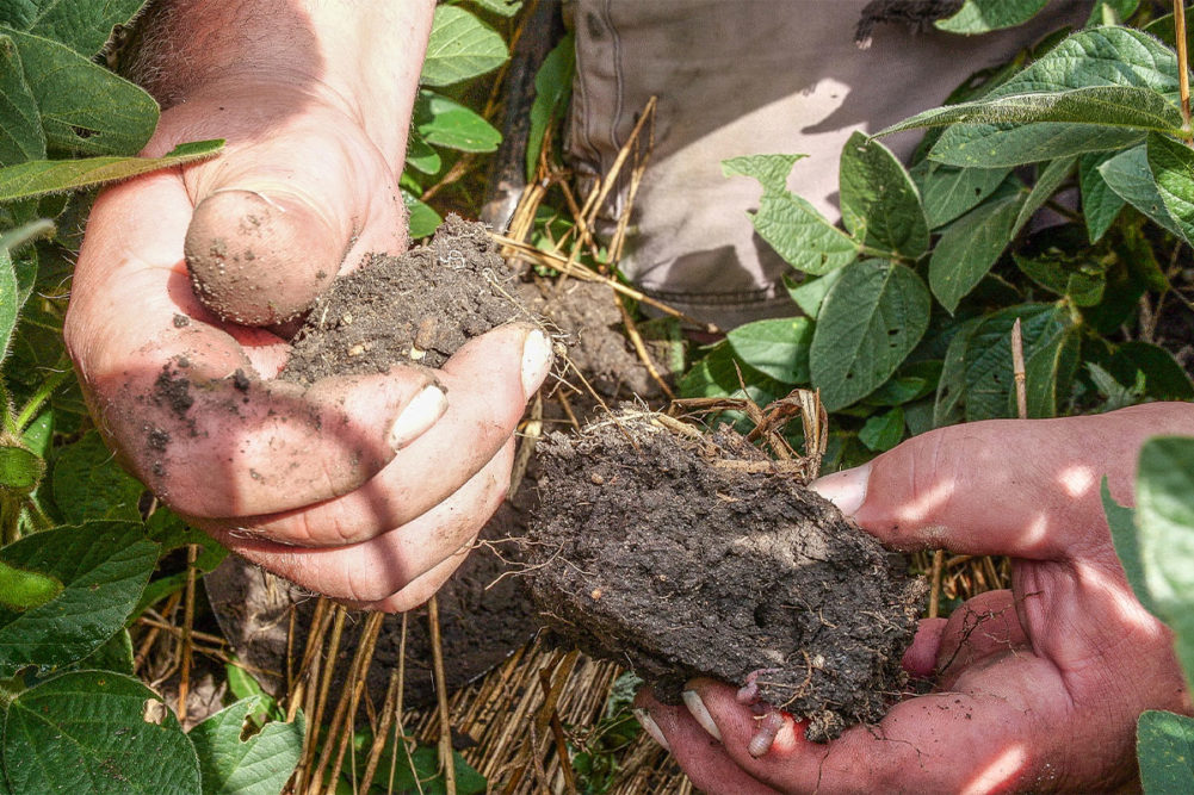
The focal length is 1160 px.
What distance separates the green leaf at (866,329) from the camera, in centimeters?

~38.5 centimetres

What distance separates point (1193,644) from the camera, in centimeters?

~14.2 centimetres

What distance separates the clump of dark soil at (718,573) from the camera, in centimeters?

~29.0 centimetres

